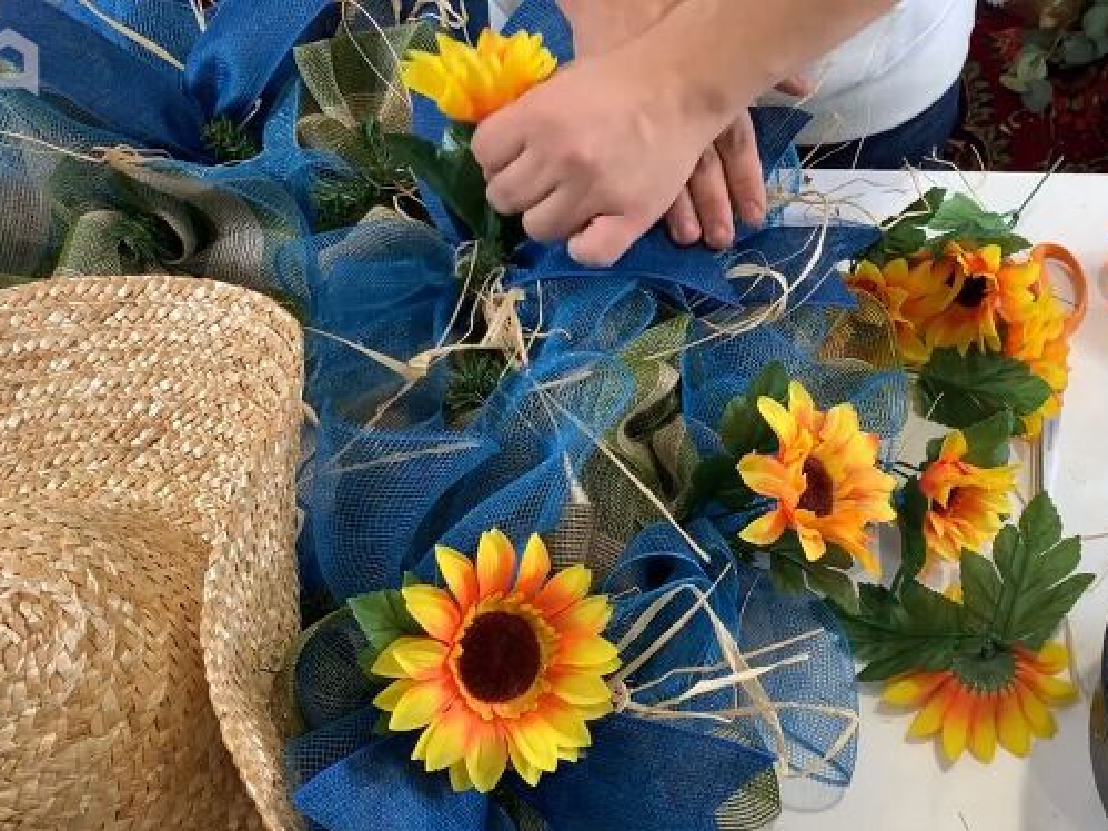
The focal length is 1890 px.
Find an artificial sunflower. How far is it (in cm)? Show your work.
Pixel: (498, 665)
Edges: (449, 778), (545, 545)
Size in the image = √((545 - 449)² + (778 - 545)²) = 252 px
True size ≈ 13.0 cm
Depth = focal length · true size / size in the image = 1890 · 13.0 / 252 = 97.5 cm
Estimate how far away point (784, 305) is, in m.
1.116
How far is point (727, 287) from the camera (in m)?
1.118
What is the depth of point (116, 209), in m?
1.179
